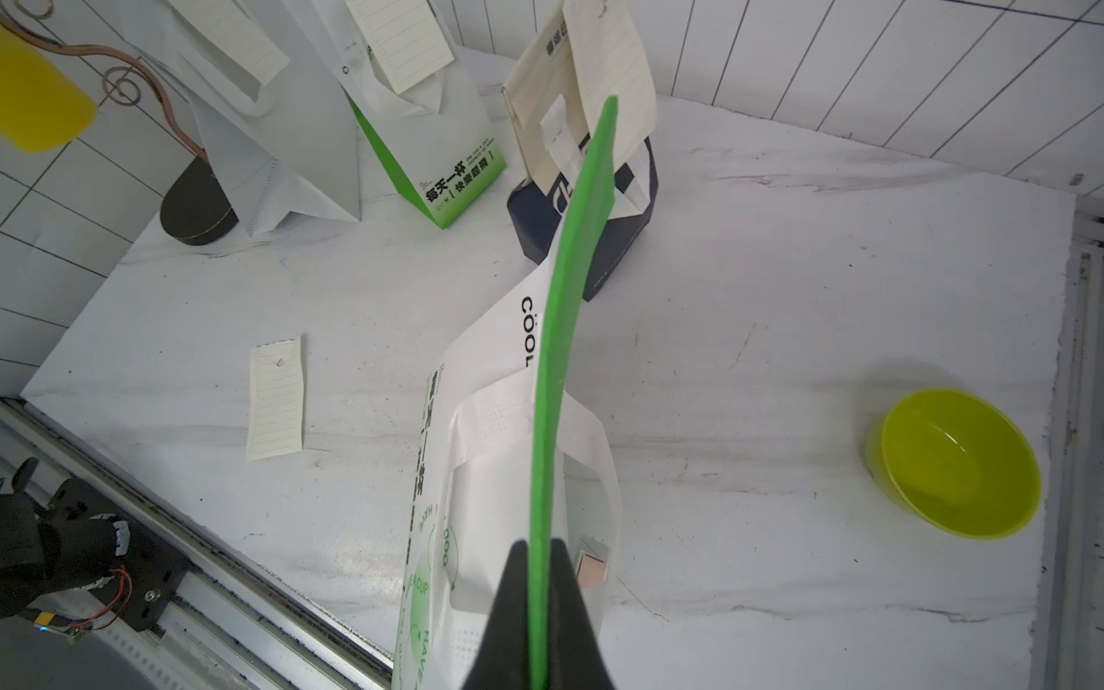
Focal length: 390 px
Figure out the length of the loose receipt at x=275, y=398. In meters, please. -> 0.132m
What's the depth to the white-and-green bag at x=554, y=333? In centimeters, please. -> 7.8cm
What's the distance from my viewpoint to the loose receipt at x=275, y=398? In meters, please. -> 0.461m
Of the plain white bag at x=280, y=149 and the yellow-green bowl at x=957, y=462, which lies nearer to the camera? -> The yellow-green bowl
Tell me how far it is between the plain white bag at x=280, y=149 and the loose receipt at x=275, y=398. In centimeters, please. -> 26.3cm
